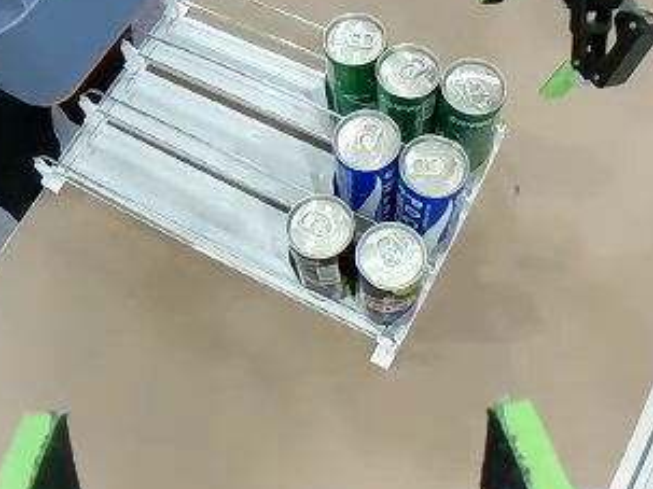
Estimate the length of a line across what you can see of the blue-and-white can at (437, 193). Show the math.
Real span: about 4.6 cm
Opposite edges: (399, 182), (459, 199)
Span in the image = sqrt((459 - 399)^2 + (199 - 182)^2) = 62 px
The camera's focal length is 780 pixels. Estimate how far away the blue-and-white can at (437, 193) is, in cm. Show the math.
Distance = focal length * real span / span in the image = 780 * 4.6 / 62 = 57.9 cm
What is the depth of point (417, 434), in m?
0.618
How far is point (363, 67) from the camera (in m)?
0.612
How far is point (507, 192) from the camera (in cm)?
69.9
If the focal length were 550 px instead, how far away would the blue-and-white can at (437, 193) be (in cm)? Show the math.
Distance = focal length * real span / span in the image = 550 * 4.6 / 62 = 40.8 cm
